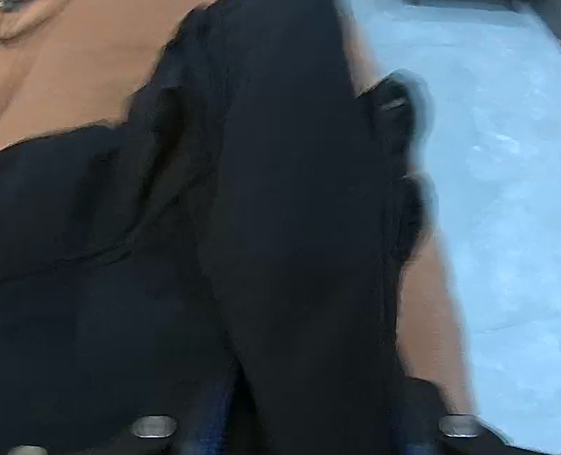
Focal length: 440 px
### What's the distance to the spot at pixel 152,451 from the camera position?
7.1 centimetres

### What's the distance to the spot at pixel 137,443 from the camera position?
7.3 centimetres

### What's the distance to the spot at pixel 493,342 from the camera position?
66.5 centimetres

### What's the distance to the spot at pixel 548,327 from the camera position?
67.0 centimetres

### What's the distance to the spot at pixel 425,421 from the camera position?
7.7 centimetres

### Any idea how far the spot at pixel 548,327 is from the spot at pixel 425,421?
74.8 centimetres

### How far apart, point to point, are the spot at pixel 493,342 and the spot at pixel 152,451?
71.6 centimetres

